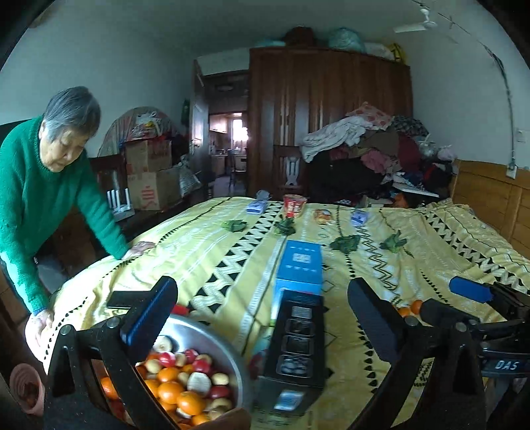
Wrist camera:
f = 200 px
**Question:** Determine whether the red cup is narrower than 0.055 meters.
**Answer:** no

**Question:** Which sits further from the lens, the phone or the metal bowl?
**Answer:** the phone

